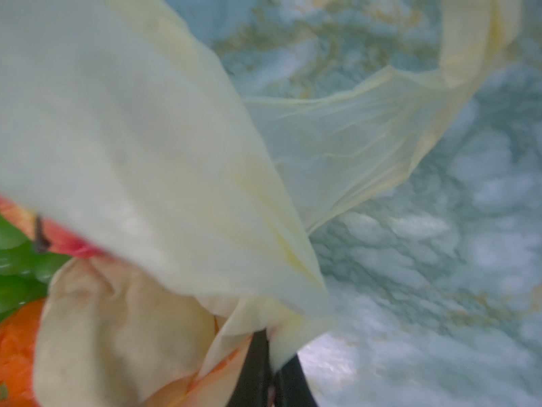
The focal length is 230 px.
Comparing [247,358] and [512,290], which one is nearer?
[247,358]

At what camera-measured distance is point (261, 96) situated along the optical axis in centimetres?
12.2

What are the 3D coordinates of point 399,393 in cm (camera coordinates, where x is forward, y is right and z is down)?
(12.0, 6.6, 9.2)

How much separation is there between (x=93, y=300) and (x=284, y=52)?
137 mm

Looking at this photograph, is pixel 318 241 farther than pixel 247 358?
Yes

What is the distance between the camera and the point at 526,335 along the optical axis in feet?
0.35

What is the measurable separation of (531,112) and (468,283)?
77mm

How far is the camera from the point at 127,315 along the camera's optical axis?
8.9 centimetres

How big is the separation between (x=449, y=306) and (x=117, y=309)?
0.488ft

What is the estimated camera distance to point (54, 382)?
8.2 centimetres

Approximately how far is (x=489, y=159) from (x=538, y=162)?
0.02 m

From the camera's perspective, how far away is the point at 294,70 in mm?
118

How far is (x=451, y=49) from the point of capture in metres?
0.10

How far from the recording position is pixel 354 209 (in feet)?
0.38

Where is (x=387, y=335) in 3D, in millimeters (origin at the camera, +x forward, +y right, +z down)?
(119, 60, 64)

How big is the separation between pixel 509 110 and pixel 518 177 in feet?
0.10

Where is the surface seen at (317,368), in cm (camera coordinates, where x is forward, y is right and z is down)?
(12.7, 2.6, 8.5)

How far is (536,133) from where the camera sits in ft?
0.33

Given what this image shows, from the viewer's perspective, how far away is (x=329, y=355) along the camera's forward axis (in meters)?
0.13
